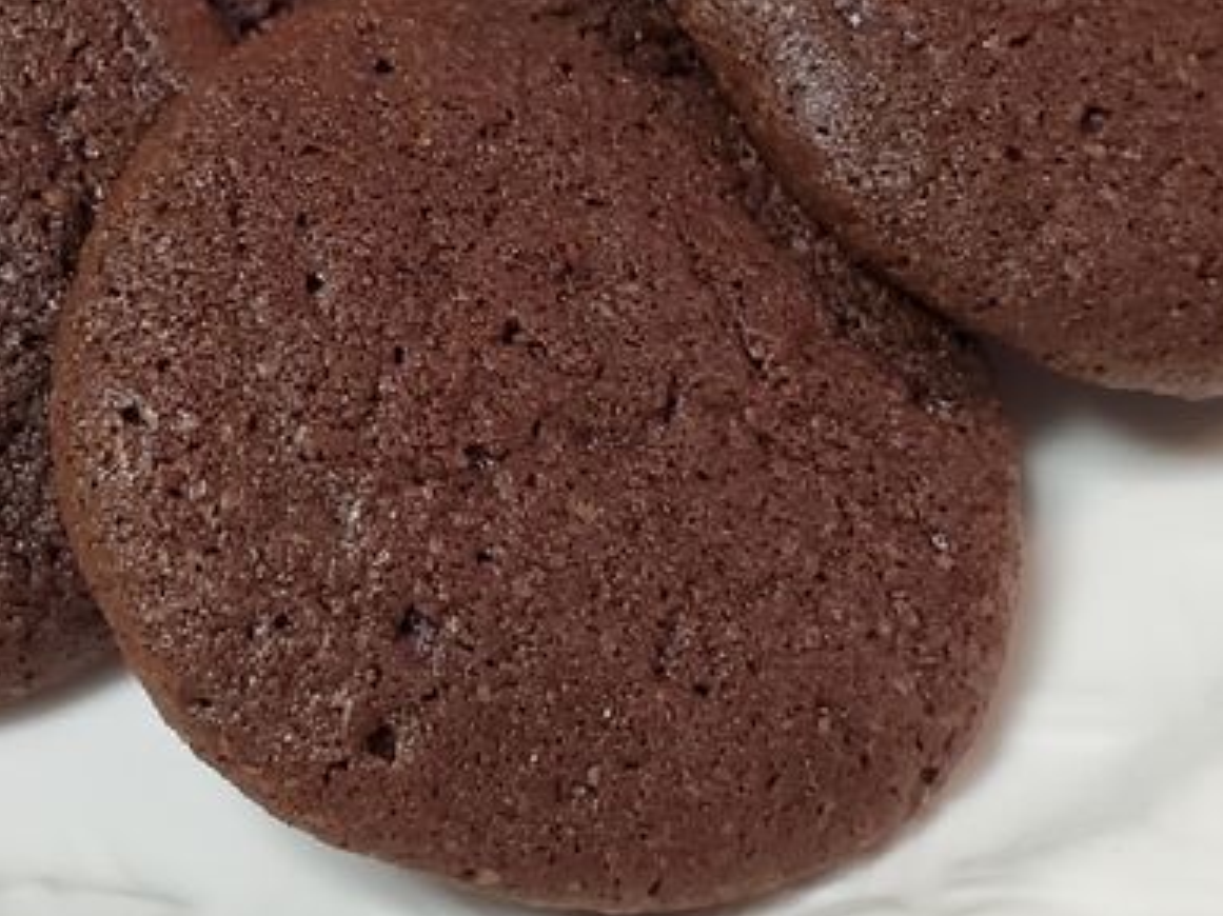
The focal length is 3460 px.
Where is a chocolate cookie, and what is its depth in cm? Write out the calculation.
Pixel: (519, 472)
Endpoints: (140, 150), (908, 813)
Size in the image = √((908 - 140)² + (813 - 150)²) = 1015 px
True size ≈ 6.4 cm
Distance = focal length × true size / size in the image = 3460 × 6.4 / 1015 = 21.8 cm
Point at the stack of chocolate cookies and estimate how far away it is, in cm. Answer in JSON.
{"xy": [346, 23], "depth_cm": 23.1}
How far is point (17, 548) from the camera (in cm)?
22.7
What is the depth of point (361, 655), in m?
0.212
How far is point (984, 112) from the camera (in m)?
0.225
